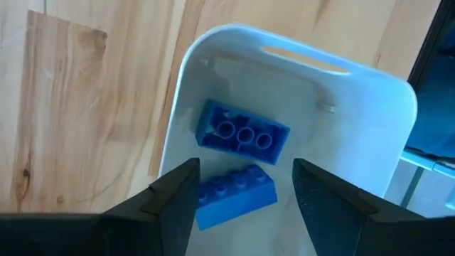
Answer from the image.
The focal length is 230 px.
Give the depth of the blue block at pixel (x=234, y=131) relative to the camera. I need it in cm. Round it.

17 cm.

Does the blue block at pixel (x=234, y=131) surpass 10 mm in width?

Yes.

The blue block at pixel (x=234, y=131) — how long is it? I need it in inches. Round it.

3 in.

